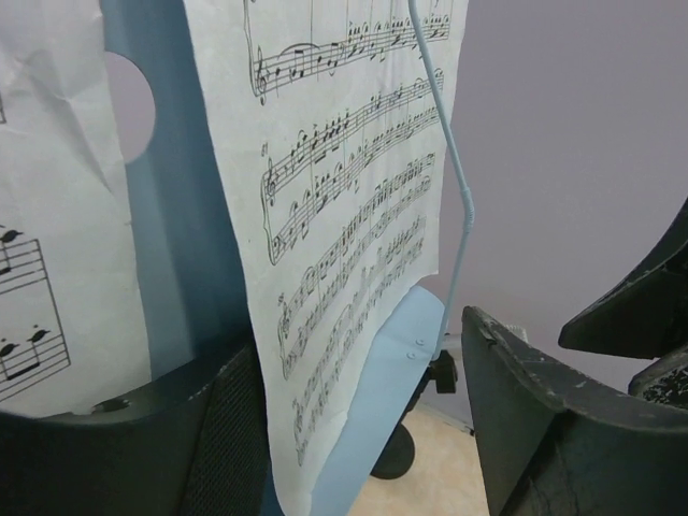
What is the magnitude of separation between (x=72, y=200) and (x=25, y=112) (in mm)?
16

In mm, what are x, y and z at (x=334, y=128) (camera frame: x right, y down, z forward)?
(-3, -41, 148)

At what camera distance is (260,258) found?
11.8 centimetres

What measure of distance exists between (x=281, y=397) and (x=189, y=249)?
0.168 ft

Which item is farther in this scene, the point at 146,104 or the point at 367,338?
the point at 367,338

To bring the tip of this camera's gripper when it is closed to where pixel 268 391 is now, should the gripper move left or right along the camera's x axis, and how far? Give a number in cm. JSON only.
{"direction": "left", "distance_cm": 2.9}

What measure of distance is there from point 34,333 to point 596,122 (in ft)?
2.088

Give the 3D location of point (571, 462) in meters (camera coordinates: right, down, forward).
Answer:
(0.033, 0.030, 0.066)

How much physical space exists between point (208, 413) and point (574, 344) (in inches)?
8.36

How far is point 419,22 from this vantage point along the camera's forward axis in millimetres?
191

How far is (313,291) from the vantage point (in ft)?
0.510

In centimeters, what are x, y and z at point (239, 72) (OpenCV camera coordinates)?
(-2.2, -3.9, 9.8)

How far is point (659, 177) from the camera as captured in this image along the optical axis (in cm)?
56.2

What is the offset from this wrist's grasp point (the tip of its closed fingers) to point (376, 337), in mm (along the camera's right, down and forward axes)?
(9, 25, 113)

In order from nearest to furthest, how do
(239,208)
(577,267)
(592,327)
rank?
(239,208) < (592,327) < (577,267)

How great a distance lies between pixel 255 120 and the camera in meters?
0.108

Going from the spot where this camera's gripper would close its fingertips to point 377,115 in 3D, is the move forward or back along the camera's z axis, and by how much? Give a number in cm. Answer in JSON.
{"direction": "forward", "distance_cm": 3.4}

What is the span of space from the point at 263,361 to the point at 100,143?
6.0cm

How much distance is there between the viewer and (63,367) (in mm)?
89

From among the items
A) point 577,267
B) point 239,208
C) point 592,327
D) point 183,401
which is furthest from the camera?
point 577,267

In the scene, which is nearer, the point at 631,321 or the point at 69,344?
the point at 69,344

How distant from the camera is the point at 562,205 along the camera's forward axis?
63.0cm

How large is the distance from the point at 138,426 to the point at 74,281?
0.042 metres

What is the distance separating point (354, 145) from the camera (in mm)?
167

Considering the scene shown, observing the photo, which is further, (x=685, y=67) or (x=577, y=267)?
(x=577, y=267)

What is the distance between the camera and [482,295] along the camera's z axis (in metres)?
0.753

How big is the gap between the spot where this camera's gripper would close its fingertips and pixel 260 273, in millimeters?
46
